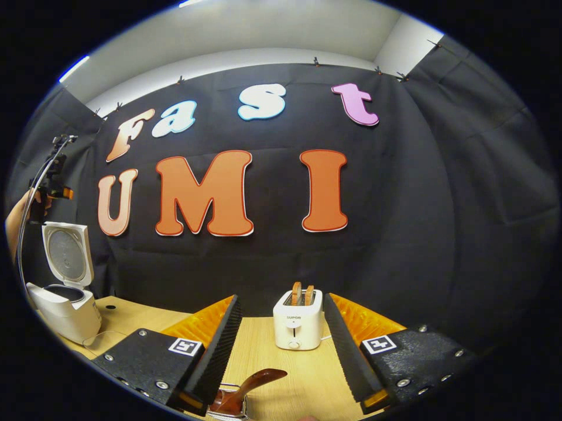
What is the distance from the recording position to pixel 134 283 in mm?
571

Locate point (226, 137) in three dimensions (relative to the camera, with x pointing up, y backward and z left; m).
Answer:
(0.297, -0.605, 0.192)

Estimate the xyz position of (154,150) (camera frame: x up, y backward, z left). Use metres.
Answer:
(0.277, -0.597, 0.505)

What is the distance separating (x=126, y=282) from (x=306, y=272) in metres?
0.788

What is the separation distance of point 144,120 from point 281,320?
1.048 m

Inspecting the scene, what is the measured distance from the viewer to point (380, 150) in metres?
0.606

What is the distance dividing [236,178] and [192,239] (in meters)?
0.272

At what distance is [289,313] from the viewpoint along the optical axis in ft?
1.252

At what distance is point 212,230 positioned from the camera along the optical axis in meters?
0.569

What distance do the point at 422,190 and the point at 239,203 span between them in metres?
0.650

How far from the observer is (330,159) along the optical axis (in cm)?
59.9

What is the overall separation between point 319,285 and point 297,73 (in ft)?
3.311

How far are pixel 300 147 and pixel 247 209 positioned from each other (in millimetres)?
294

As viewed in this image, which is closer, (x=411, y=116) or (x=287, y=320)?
(x=287, y=320)

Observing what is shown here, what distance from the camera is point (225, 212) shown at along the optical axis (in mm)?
573

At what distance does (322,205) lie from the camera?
59.0cm

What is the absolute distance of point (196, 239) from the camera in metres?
0.573

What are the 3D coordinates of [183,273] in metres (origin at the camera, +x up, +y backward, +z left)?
(-0.255, -0.573, 0.348)

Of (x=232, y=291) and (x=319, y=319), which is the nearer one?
(x=319, y=319)

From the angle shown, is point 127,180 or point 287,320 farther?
point 127,180

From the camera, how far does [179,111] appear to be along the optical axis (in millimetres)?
634
